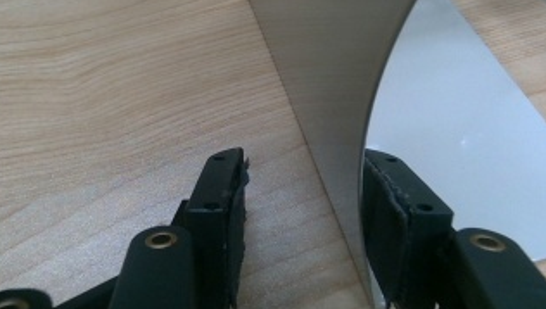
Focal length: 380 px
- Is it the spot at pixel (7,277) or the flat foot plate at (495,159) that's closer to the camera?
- the spot at pixel (7,277)
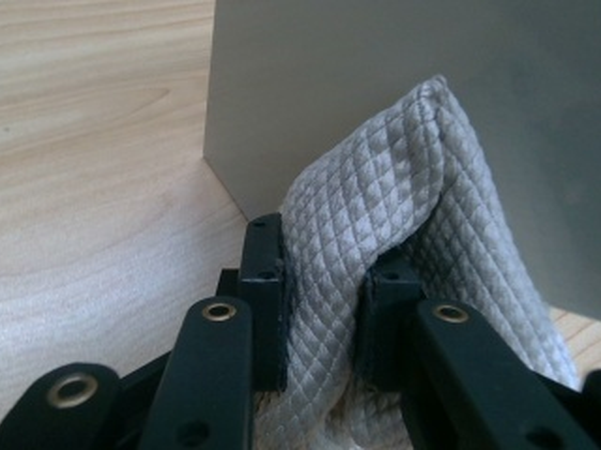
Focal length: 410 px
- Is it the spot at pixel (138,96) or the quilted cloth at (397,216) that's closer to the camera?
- the quilted cloth at (397,216)
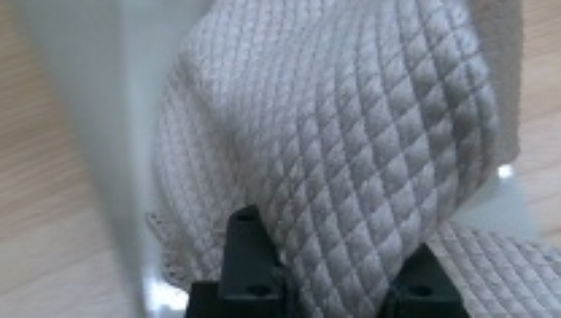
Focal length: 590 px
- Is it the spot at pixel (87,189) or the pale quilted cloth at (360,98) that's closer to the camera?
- the pale quilted cloth at (360,98)
